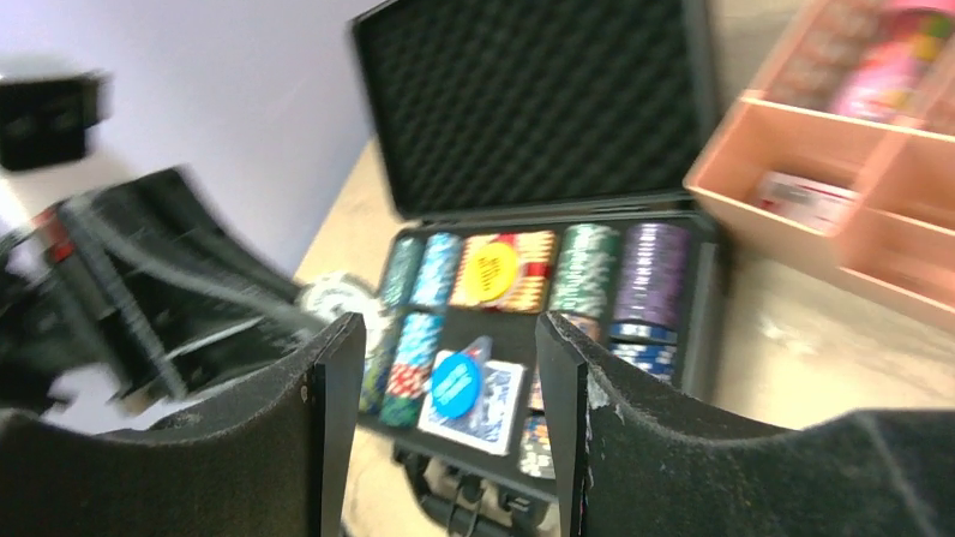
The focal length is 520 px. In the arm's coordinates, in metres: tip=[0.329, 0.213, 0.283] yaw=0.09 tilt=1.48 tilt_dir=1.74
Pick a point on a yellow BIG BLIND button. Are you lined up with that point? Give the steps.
Yellow BIG BLIND button: at (490, 273)
Spot straight below the gripper: (715, 449)
Gap right in the picture ≈ -0.126 m
Gap up in the picture ≈ 0.150 m
Picture right, in the arm's axes = (cos(yaw), sin(yaw)) = (cos(0.09), sin(0.09)) = (0.996, 0.090)
Picture up, in the arm's axes = (-sin(yaw), cos(yaw)) = (-0.090, 0.996)
Move = gap right × picture right + gap up × picture up = -0.126 × (0.996, 0.090) + 0.150 × (-0.090, 0.996) = (-0.139, 0.138) m
Goal = tip + move = (0.329, 0.213) + (-0.139, 0.138) = (0.190, 0.351) m
Length of the move = √((-0.139)² + 0.138²) = 0.196 m
Lined up (within 0.02 m)? 0.196 ≥ 0.02, so no
